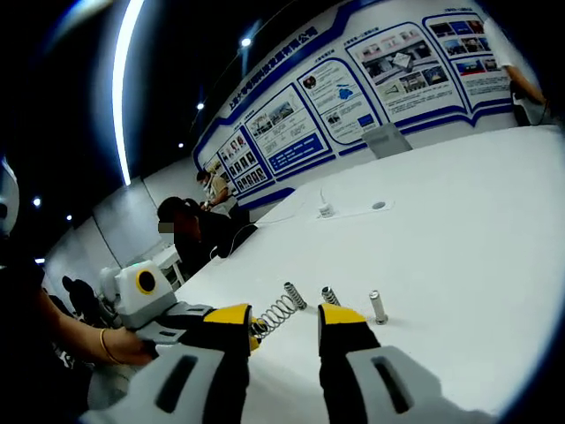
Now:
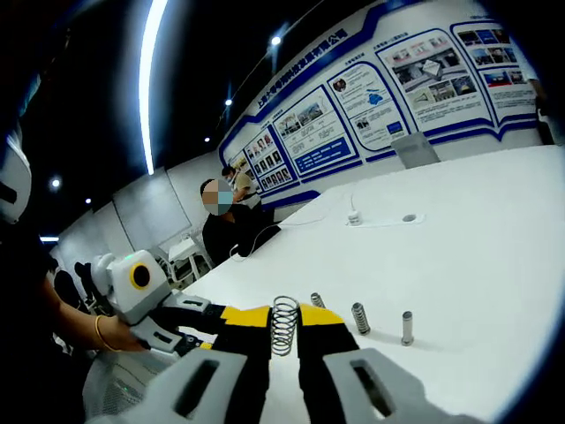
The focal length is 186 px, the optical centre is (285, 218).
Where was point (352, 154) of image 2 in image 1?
[325, 149]
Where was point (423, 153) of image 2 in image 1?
[394, 143]
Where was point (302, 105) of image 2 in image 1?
[273, 104]
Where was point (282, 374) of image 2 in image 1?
[266, 361]
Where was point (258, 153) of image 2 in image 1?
[232, 155]
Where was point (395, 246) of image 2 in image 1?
[365, 233]
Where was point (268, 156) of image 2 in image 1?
[242, 157]
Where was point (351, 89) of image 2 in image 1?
[321, 86]
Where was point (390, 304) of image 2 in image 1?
[359, 285]
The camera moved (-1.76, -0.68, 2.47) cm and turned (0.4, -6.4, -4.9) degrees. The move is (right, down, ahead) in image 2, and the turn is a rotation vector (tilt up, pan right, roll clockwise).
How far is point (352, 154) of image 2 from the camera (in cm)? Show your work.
In image 1: (325, 149)
Lens distortion: too large to triangulate
Estimated depth ≈ 222.5 cm
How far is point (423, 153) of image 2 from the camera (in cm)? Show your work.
In image 1: (394, 143)
Lens distortion: too large to triangulate
Estimated depth ≈ 108.0 cm
